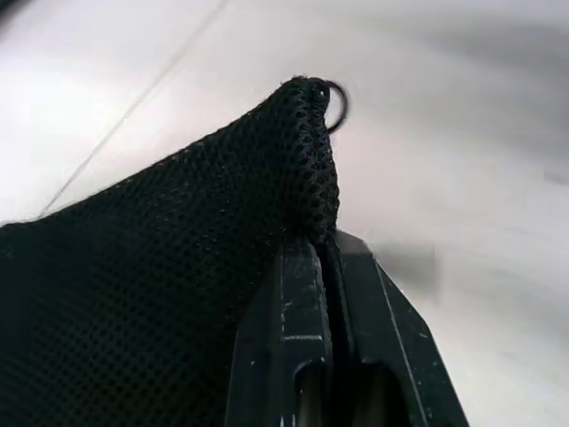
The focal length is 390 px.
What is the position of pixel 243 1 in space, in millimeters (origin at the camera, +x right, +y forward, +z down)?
(-26, 240, -135)

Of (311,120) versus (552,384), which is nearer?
(311,120)

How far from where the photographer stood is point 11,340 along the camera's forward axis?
12.8 cm

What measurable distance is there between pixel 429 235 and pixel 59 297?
0.445 feet

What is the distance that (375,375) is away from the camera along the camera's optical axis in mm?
57

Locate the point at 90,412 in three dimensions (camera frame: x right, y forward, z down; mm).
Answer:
(-57, 110, 58)

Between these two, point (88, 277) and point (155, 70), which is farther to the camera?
point (155, 70)

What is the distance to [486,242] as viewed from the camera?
145mm

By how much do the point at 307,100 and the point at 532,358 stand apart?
0.11 metres

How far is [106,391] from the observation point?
110 mm

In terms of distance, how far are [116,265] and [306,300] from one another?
0.08 meters

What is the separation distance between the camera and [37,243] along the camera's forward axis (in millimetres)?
139

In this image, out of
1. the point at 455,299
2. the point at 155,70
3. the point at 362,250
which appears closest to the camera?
the point at 362,250

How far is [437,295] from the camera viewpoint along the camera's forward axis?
5.45 inches

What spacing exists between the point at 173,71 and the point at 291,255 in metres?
0.18

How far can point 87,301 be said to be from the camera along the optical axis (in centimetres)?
12.2

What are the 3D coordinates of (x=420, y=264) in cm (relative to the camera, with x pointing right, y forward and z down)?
(5.1, 14.4, 1.9)

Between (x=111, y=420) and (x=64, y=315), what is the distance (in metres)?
0.04

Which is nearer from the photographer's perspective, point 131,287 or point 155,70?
point 131,287

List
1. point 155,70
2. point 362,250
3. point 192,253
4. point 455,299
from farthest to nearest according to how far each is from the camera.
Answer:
1. point 155,70
2. point 455,299
3. point 192,253
4. point 362,250

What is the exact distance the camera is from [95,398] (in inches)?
4.35

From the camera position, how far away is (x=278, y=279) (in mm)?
69

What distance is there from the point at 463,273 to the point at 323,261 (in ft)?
0.28
